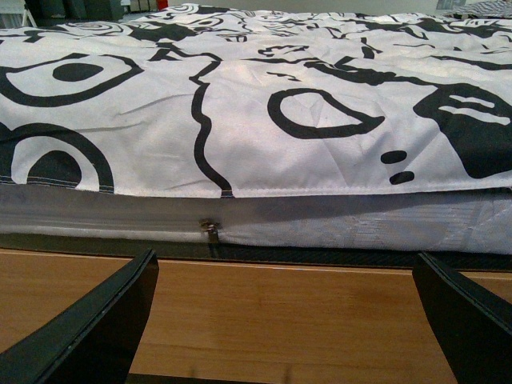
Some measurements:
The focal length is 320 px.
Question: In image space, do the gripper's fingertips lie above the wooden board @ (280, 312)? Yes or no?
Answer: yes

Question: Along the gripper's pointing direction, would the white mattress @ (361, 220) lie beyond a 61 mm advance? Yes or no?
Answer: yes

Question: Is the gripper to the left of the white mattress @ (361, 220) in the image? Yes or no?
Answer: yes

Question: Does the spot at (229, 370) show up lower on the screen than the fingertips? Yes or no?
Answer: yes

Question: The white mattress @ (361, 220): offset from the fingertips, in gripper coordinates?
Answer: 6.4 cm to the right, 5.5 cm down, 10.5 cm forward

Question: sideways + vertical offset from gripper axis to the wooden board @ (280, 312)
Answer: 1.2 cm to the right, 14.3 cm down

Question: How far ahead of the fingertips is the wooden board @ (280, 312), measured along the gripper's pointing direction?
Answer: 10.1 cm

